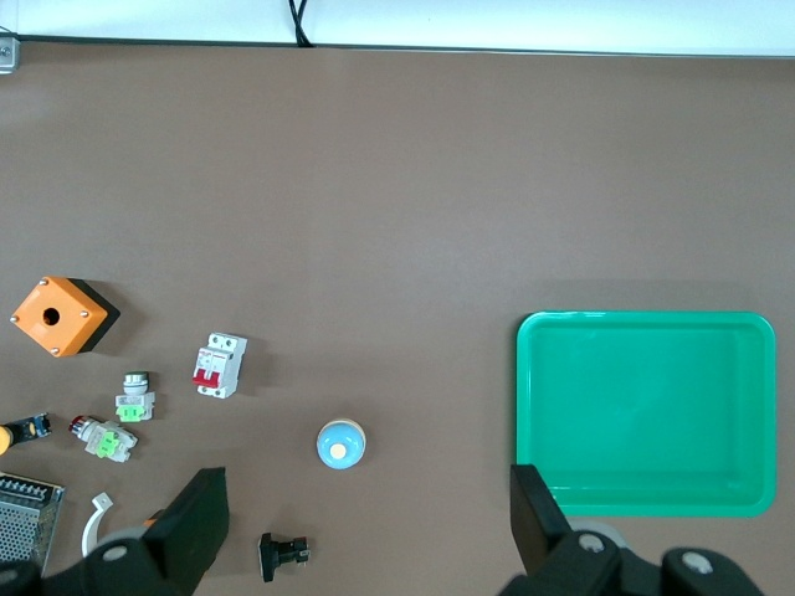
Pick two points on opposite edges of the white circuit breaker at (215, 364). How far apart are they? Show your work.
Physical size ~ 5.5 cm
Edge pixels: (196, 360), (238, 369)
Size in the image = sqrt((238 - 196)**2 + (369 - 360)**2) = 43 px
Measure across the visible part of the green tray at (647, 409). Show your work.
Physical size ~ 26.5 cm
Edge pixels: (645, 312), (645, 514)
Size in the image = 514 - 312 = 202 px
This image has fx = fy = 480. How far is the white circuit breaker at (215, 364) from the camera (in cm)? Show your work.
Distance = focal length * physical size / size in the image = 480 * 5.5 / 43 = 61.4 cm
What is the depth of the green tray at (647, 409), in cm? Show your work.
Distance = focal length * physical size / size in the image = 480 * 26.5 / 202 = 63.0 cm
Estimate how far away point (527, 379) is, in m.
0.625
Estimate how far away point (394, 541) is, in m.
0.647
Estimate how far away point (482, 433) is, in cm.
64.7
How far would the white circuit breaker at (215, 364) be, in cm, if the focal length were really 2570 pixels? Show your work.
Distance = focal length * physical size / size in the image = 2570 * 5.5 / 43 = 328.7 cm
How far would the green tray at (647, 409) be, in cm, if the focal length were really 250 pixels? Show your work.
Distance = focal length * physical size / size in the image = 250 * 26.5 / 202 = 32.8 cm
